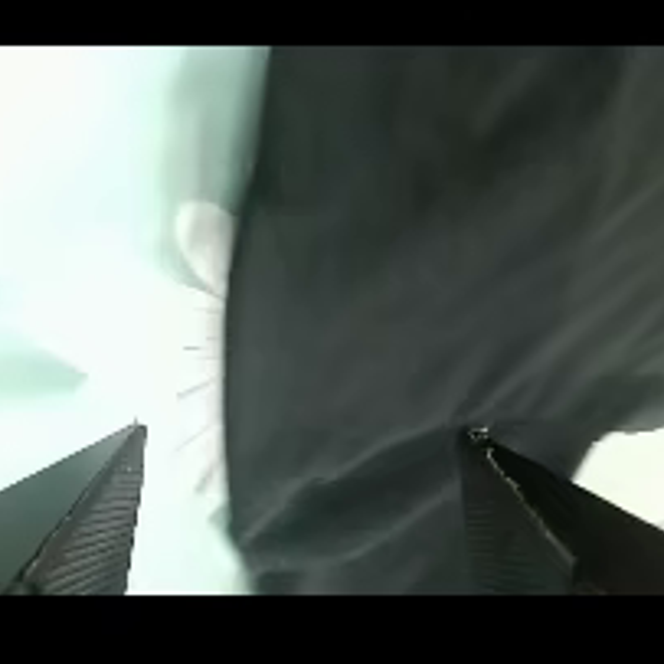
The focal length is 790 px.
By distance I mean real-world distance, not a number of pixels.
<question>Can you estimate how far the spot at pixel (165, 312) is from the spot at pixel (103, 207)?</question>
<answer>Around 3.2 cm</answer>
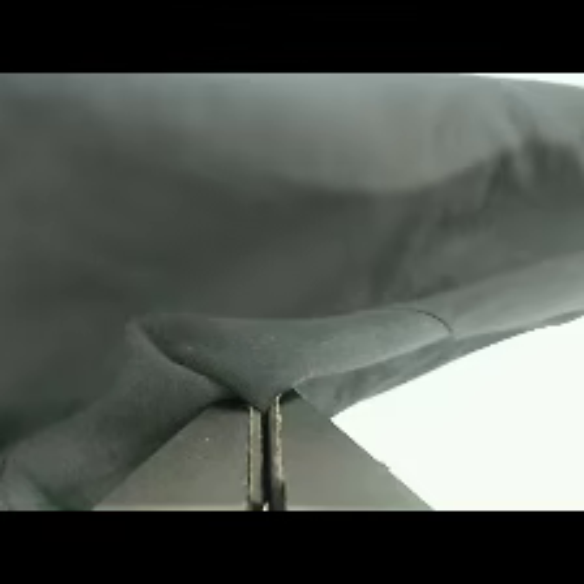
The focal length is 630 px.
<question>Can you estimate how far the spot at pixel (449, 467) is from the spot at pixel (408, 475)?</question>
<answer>Around 4.7 cm</answer>
